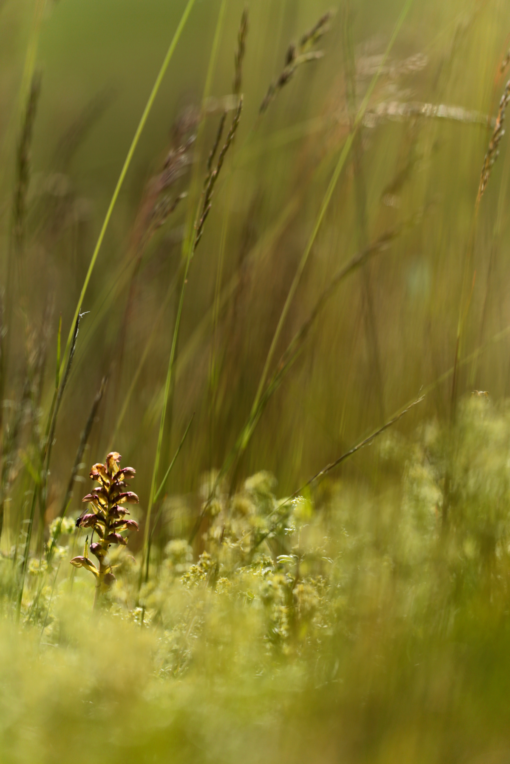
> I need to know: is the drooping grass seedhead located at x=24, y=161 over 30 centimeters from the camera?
yes
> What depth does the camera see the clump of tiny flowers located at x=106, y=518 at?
46.6 centimeters
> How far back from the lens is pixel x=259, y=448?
72.7 centimeters
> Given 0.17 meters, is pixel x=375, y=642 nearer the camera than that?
no
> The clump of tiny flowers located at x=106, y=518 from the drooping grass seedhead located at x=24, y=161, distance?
30.8 centimeters
